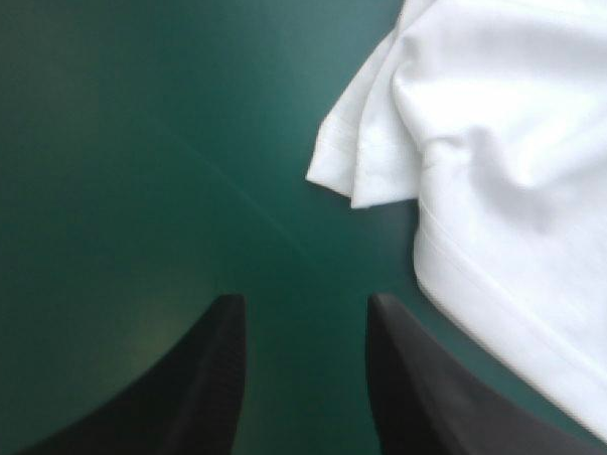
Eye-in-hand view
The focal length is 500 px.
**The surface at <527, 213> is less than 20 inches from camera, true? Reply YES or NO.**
YES

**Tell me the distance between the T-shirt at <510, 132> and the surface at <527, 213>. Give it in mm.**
approximately 34 millimeters

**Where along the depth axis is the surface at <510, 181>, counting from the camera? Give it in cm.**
approximately 20.3 centimeters

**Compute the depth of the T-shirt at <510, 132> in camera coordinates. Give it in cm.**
approximately 20.3 centimeters

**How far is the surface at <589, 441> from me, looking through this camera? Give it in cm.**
approximately 20.6 centimeters

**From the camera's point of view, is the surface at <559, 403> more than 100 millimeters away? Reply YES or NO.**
YES

